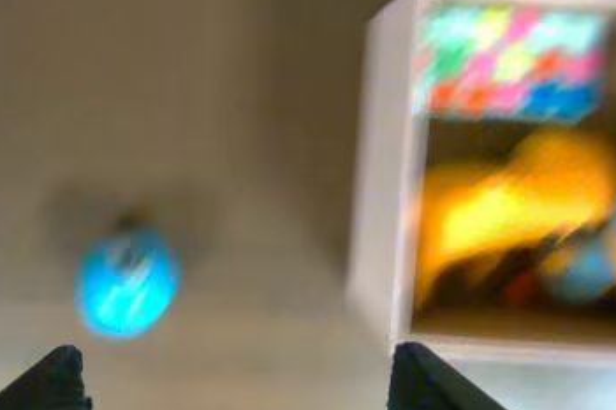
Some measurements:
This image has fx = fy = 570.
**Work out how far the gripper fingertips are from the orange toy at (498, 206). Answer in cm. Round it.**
Approximately 27 cm.

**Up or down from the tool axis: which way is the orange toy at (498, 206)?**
Down.

